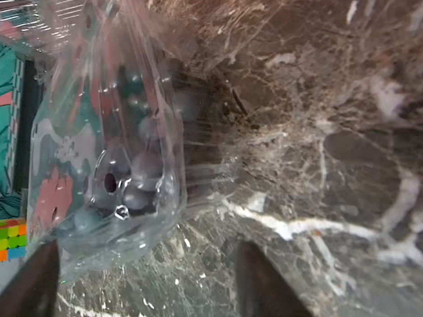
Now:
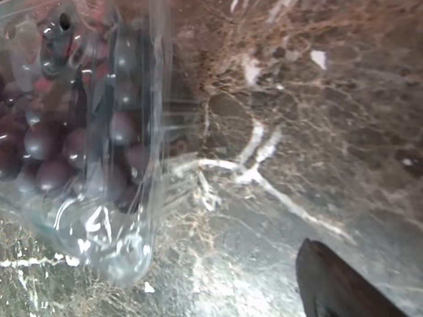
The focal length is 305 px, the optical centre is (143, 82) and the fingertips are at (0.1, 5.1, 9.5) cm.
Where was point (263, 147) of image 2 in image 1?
[422, 211]
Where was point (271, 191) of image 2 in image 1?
out of view
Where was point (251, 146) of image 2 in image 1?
[399, 208]
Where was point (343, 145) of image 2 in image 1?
out of view
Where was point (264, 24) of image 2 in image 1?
[403, 33]
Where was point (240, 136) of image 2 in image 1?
[378, 191]
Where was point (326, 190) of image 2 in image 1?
out of view
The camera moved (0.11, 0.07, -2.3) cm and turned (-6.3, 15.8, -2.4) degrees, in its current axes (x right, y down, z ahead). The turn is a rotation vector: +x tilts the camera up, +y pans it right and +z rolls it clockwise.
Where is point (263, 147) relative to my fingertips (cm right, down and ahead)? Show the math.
Match in image 1: (422, 211)
Lens distortion: small
Corrected for the turn = (422, 211) rotated by (6.3, -15.8, 2.4) degrees = (286, 162)
Parallax in x = 286 − 263 = 23 px
Pixels from centre = 286 − 143 = 143 px
Depth = (focal length × move right − pixels from centre × move ahead) ÷ parallax = (305 × 0.11 − 143 × (-2.3)) ÷ 23 = (33.55 − (-328.9)) ÷ 23 = 362.45 ÷ 23 = 15.8 cm
Right of the camera ≈ 6.2 cm
Down from the camera ≈ 3.1 cm
From the fingertips = (right, down, depth) − fingertips = (6.2, 3.1, 15.8) − (0.1, 5.1, 9.5) = (6.1, -2.0, 6.3) cm
Would the fingertips close on that exact spot? no
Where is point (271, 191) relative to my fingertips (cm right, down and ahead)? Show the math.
Match in image 1: out of view, so can't triangulate
Estimated depth ≈ 14.6 cm
Right of the camera ≈ 6.2 cm
Down from the camera ≈ 4.9 cm
From the fingertips = (right, down, depth) − fingertips = (6.2, 4.9, 14.6) − (0.1, 5.1, 9.5) = (6.1, -0.2, 5.1) cm
Would the fingertips close on that exact spot? no
